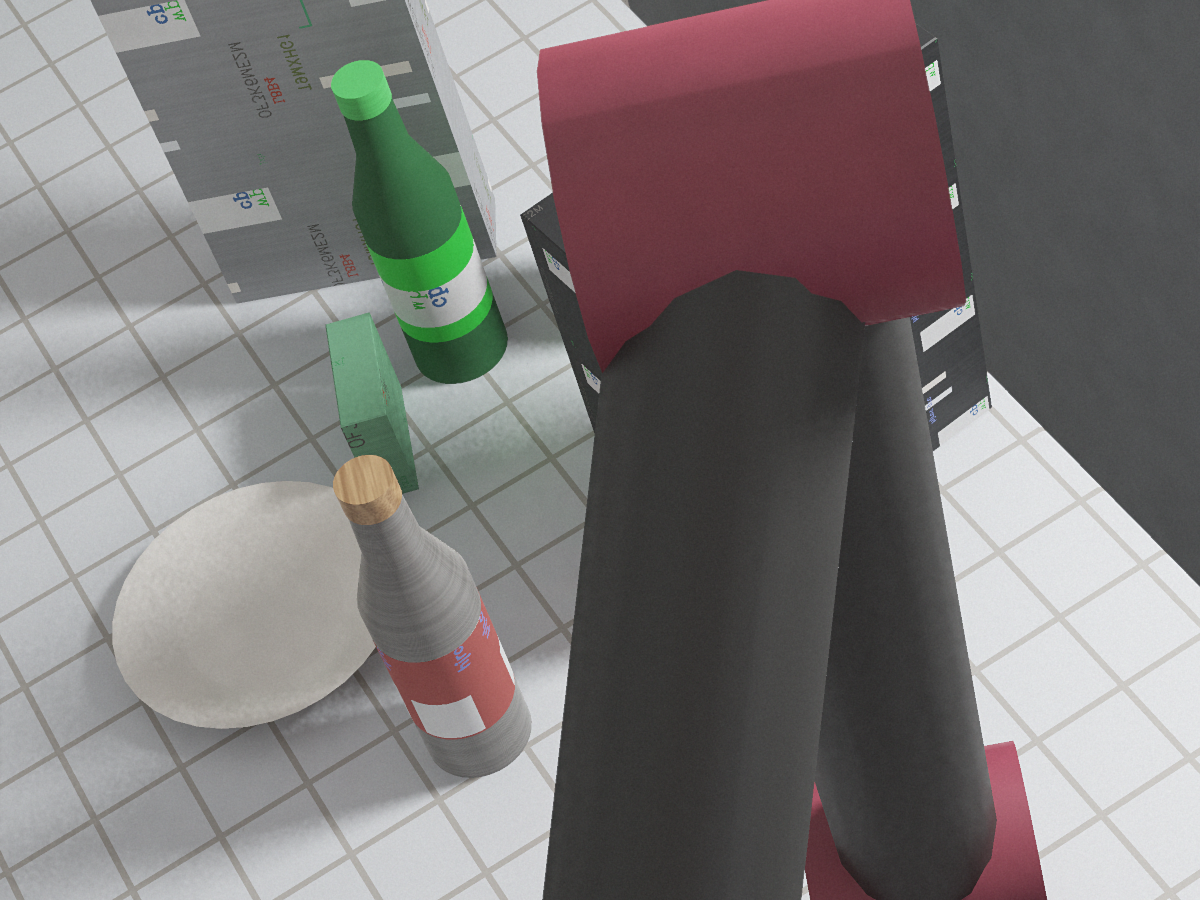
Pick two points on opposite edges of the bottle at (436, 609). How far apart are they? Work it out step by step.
True size ≈ 5.8 cm
Endpoints: (373, 639), (477, 590)
Size in the image = sqrt((477 - 373)^2 + (639 - 590)^2) = 115 px
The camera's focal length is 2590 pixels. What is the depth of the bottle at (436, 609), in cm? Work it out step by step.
Distance from the camera = focal length * true size / size in the image = 2590 * 5.8 / 115 = 130.6 cm
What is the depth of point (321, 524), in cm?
153.1
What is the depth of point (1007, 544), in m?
1.44
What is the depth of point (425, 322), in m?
1.55
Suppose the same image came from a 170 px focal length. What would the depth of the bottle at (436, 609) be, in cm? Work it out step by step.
Distance from the camera = focal length * true size / size in the image = 170 * 5.8 / 115 = 8.6 cm
